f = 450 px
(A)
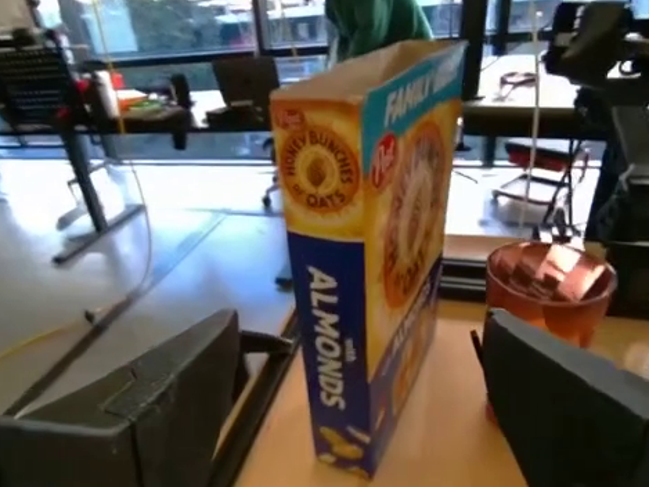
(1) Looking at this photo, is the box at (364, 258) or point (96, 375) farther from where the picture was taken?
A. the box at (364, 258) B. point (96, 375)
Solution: B
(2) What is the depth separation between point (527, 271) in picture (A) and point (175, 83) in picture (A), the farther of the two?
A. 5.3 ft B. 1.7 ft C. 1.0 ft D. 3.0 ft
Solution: A
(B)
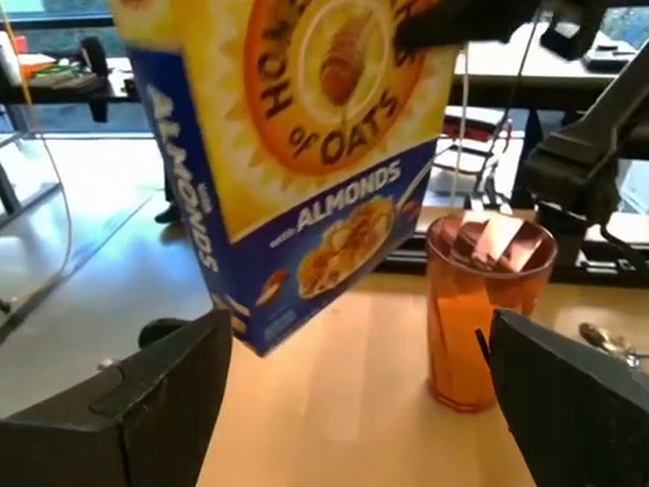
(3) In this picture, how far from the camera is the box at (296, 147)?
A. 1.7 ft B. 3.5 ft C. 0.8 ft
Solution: C
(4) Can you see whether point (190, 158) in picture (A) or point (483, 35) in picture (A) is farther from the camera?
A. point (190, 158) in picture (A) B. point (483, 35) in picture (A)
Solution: A
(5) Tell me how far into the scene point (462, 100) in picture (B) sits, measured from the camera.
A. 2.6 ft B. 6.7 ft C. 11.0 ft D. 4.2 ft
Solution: A
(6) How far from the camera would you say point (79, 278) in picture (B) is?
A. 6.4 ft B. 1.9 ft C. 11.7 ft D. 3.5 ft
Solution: A
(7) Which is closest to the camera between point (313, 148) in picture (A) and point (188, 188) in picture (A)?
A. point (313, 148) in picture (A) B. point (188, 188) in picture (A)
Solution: A
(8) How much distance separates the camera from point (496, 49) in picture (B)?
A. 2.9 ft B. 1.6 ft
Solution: A
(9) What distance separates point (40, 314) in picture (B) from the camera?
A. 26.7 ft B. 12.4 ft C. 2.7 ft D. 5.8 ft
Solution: D
